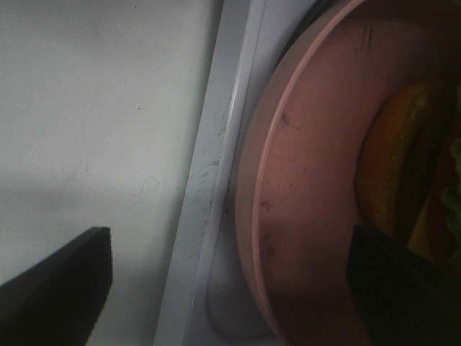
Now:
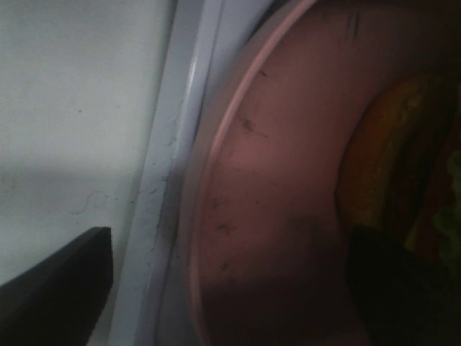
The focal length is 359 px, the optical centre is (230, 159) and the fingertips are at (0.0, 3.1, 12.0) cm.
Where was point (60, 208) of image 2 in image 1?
[121, 191]
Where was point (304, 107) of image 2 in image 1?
[331, 104]
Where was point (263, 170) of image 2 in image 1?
[298, 157]
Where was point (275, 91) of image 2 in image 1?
[307, 92]
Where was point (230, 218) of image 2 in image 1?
[270, 196]
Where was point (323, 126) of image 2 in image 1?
[347, 121]
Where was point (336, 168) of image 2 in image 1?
[358, 158]
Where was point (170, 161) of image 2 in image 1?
[220, 148]
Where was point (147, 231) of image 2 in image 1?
[200, 207]
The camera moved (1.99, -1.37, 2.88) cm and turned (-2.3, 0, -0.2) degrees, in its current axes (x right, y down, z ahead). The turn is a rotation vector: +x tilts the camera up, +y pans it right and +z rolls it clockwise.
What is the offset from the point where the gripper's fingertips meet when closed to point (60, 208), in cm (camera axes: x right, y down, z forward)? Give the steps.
Match in image 1: (121, 191)
Lens distortion: small
Corrected for the turn = (121, 191) rotated by (2.3, 0, 0.2) degrees = (121, 176)
Disparity in x = 121 - 60 = 61 px
Pixels from centre = 121 - 230 = -109 px
Depth = (focal length * move right - pixels from centre * move ahead) / disparity = (359 * 1.99 - (-109) * 2.88) / 61 = (714.41 - (-313.92)) / 61 = 1028.33 / 61 = 16.9 cm
Right of the camera = (x - centre x) * depth / focal length = (60 - 230) * 16.9 / 359 = -8.0 cm
Down from the camera = (y - centre y) * depth / focal length = (208 - 159) * 16.9 / 359 = 2.3 cm
From the fingertips = (right, down, depth) - fingertips = (-8.0, 2.3, 16.9) - (0.0, 3.1, 12.0) = (-8.0, -0.8, 4.9) cm
If I closed now, would that point be between the fingertips? no
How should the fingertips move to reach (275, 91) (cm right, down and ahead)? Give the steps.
Match in image 1: (307, 92)
Lens distortion: small
Corrected for the turn = (307, 92) rotated by (2.3, 0, 0.2) degrees = (308, 77)
Disparity in x = 308 - 275 = 33 px
Pixels from centre = 308 - 230 = 78 px
Depth = (focal length * move right - pixels from centre * move ahead) / disparity = (359 * 1.99 - 78 * 2.88) / 33 = (714.41 - 224.64) / 33 = 489.77 / 33 = 14.8 cm
Right of the camera = (x - centre x) * depth / focal length = (275 - 230) * 14.8 / 359 = 1.9 cm
Down from the camera = (y - centre y) * depth / focal length = (91 - 159) * 14.8 / 359 = -2.8 cm
From the fingertips = (right, down, depth) - fingertips = (1.9, -2.8, 14.8) - (0.0, 3.1, 12.0) = (1.9, -5.9, 2.8) cm
If I closed now, would that point be between the fingertips? no
